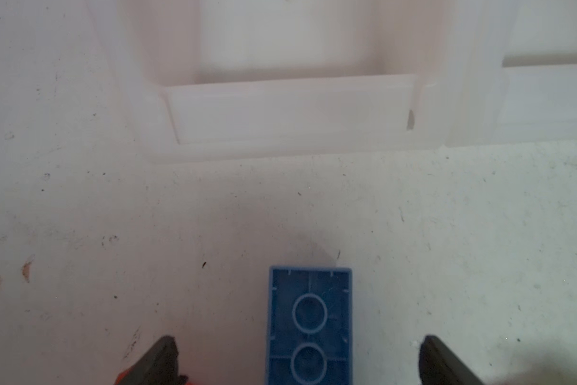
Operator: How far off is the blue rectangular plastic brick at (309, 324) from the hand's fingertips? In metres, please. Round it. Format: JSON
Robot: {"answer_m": 0.03}
